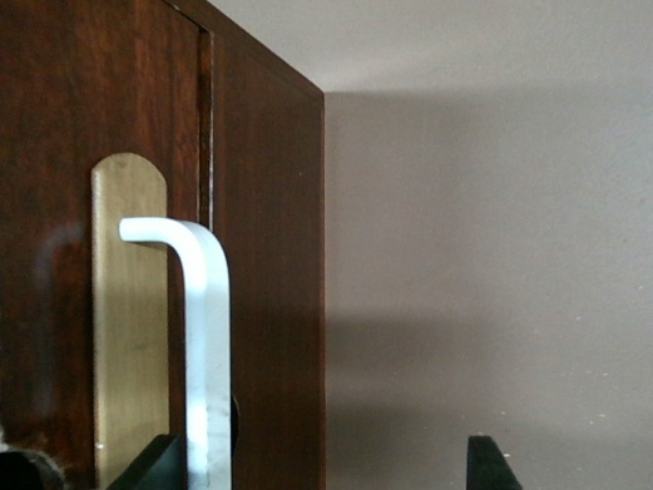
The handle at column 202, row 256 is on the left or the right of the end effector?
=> left
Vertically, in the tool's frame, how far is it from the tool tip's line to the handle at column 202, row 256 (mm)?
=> up 70
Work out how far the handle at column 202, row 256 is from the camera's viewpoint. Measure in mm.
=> 140
